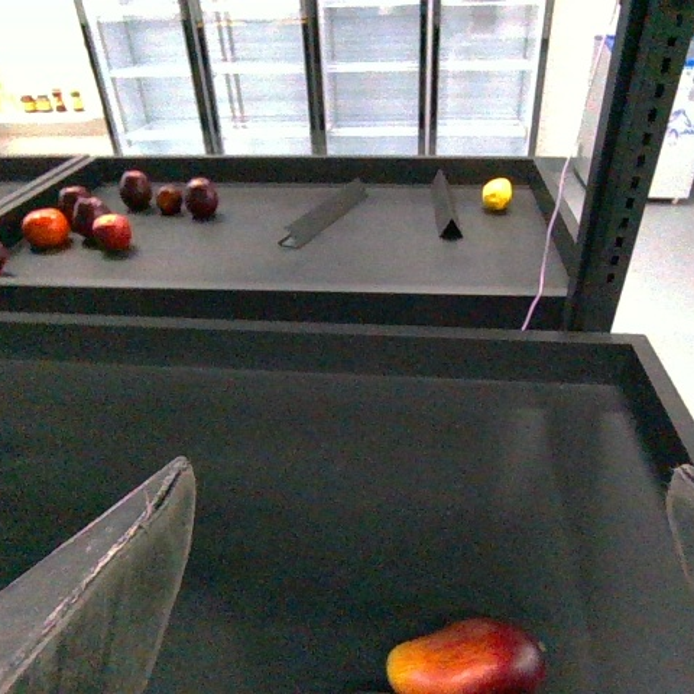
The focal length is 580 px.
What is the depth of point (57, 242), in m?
1.20
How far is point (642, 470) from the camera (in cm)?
66.4
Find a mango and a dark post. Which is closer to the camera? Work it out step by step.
Mango: at (469, 658), depth ≈ 43.6 cm
Dark post: at (636, 161), depth ≈ 65.1 cm
Depths: 43.6 < 65.1
Answer: mango
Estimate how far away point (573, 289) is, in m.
0.81
